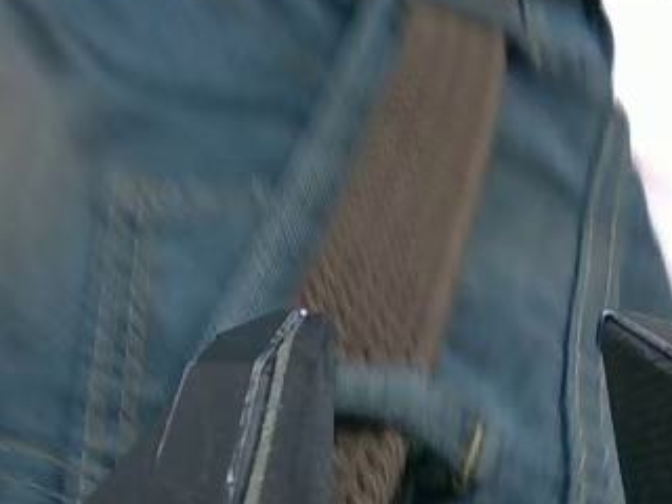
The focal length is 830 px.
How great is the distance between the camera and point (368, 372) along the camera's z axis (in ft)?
0.44

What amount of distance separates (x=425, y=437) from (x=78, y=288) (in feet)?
0.22

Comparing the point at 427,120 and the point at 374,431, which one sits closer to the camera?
the point at 374,431

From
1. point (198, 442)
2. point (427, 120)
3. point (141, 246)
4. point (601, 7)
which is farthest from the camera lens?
point (601, 7)

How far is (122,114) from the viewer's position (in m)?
0.19

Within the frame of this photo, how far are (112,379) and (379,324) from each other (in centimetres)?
4.6

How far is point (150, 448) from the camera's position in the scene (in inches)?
2.63

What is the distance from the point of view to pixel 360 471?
0.13 meters

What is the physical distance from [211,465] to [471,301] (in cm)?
12.4

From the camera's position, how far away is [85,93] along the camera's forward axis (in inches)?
7.54

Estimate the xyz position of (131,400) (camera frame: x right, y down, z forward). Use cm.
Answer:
(-3.4, 2.5, 14.0)

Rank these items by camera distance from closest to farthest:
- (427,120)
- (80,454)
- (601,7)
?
(80,454) → (427,120) → (601,7)

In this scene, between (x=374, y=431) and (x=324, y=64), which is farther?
(x=324, y=64)

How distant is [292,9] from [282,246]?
10.8cm

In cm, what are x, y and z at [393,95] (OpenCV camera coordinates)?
(1.5, -4.1, 22.0)

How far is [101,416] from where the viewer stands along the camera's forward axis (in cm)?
13.6

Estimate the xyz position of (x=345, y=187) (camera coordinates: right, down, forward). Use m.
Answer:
(0.002, -0.014, 0.190)

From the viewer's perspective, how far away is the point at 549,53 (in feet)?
0.89

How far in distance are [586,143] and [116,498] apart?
0.724 ft

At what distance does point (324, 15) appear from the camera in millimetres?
260

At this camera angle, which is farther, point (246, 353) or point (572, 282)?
point (572, 282)

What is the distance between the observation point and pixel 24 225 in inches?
6.21

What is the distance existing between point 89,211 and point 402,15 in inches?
5.01
